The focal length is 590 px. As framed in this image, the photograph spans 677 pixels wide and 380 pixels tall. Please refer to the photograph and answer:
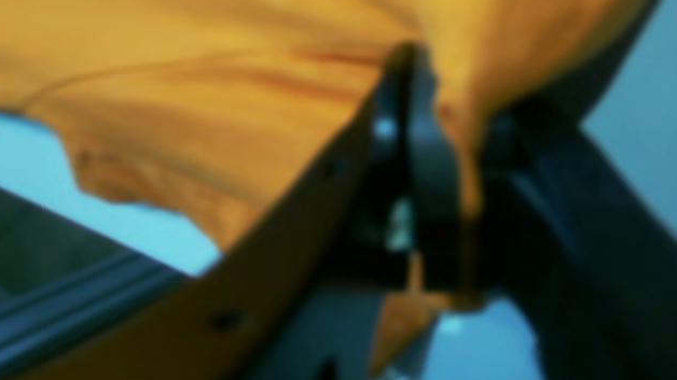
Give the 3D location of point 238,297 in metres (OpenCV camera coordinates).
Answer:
(-0.010, 0.011, 0.065)

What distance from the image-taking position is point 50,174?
24.8 cm

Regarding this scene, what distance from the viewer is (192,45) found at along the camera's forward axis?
0.166m

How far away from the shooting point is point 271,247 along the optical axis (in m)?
0.072

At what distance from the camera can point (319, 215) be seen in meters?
0.076

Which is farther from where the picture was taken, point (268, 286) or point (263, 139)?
point (263, 139)

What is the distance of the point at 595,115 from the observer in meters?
0.117

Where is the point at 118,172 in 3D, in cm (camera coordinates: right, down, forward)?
(-6.6, -0.6, 19.9)

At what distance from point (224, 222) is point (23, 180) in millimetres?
127

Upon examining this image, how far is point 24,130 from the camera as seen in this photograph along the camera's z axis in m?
0.247

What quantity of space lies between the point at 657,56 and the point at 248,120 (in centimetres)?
9.8

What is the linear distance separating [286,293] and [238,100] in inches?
3.93

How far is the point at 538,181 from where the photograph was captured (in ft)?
0.250

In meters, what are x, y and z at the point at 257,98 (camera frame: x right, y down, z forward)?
(-0.020, -0.024, 0.155)

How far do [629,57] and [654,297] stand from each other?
6.8 centimetres

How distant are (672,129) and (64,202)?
8.63 inches

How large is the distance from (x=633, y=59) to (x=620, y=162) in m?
0.022

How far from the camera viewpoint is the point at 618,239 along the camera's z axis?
2.57 inches

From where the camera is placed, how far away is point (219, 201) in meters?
0.175

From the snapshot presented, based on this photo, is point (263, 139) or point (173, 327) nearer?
point (173, 327)
